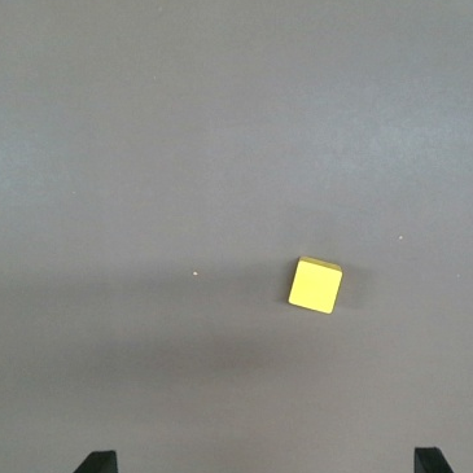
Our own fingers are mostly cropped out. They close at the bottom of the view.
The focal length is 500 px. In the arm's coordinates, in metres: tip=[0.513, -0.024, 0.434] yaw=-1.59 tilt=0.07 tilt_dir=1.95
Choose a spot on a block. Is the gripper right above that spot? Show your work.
Block: pixel (315, 287)
Where the gripper would land: (308, 278)
Error right in the picture ≈ 0.008 m
Error up in the picture ≈ -0.009 m
Picture right, in the arm's axes = (cos(yaw), sin(yaw)) = (cos(-1.59), sin(-1.59)) = (-0.019, -1.000)
Picture up, in the arm's axes = (-sin(yaw), cos(yaw)) = (1.000, -0.019)
Move = error right × picture right + error up × picture up = 0.008 × (-0.019, -1.000) + (-0.009) × (1.000, -0.019) = (-0.009, -0.008) m
New position = tip + move = (0.513, -0.024) + (-0.009, -0.008) = (0.504, -0.032) m
Length of the move = √((-0.009)² + (-0.008)²) = 0.012 m
Lined up (within 0.02 m)? 0.012 < 0.02, so yes
